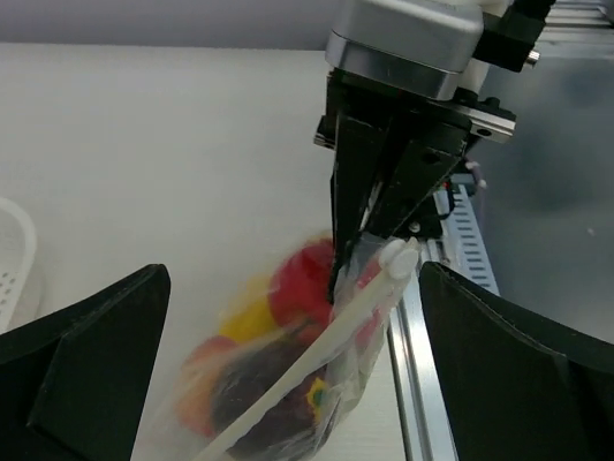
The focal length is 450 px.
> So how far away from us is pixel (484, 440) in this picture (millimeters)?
Its depth is about 102mm.
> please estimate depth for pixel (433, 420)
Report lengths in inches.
17in or so.
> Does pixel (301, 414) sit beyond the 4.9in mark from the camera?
Yes
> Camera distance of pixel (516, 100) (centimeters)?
Maybe 69cm.
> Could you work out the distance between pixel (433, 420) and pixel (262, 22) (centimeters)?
Approximately 61cm.
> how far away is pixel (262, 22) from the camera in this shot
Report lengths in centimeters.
I'd say 70cm.
